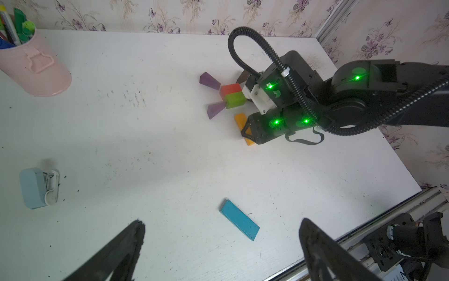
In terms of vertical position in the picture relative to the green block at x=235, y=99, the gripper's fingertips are further down.
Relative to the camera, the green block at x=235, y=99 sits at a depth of 45.5 cm.
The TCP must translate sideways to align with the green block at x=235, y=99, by 3.8 cm right.
